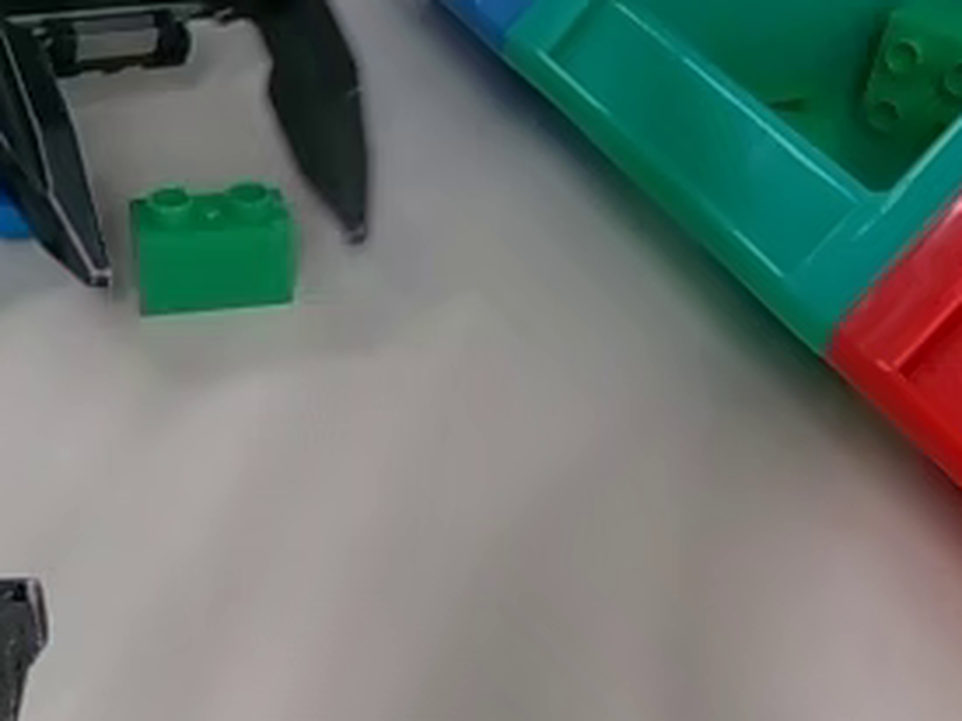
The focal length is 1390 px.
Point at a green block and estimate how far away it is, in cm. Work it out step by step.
Position in the image: (215, 250)
Edge pixels: (134, 252), (294, 244)
Span in the image = √((294 - 134)² + (252 - 244)²) = 160 px
Actual span ≈ 3.2 cm
Depth = focal length × actual span / span in the image = 1390 × 3.2 / 160 = 27.8 cm
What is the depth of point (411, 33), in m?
0.383
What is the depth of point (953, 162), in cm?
24.6
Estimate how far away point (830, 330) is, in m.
0.255
